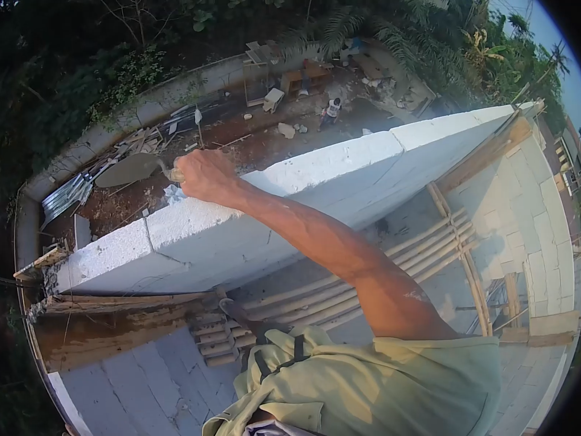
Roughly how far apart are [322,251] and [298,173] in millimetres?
167

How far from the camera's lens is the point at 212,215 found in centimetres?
37.4

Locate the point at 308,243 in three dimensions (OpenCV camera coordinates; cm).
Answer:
(2.8, 3.8, 33.8)

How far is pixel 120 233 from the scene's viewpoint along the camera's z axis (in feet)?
1.109

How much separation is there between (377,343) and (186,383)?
3.592ft

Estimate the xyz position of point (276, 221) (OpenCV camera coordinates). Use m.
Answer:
(-0.021, 0.006, 0.343)

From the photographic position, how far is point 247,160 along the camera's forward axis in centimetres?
680.7

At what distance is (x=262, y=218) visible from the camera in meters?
0.344

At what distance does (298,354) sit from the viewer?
1.599 ft

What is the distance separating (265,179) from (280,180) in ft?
0.088

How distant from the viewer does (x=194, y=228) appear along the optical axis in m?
0.363

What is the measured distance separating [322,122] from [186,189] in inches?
341.88

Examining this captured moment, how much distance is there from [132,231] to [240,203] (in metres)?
0.221

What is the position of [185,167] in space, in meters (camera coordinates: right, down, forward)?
(-0.178, -0.088, 0.345)

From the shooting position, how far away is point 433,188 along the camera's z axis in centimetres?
192.1

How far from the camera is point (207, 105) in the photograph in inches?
270.18

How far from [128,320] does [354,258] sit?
0.844 m

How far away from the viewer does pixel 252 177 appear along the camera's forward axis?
409mm
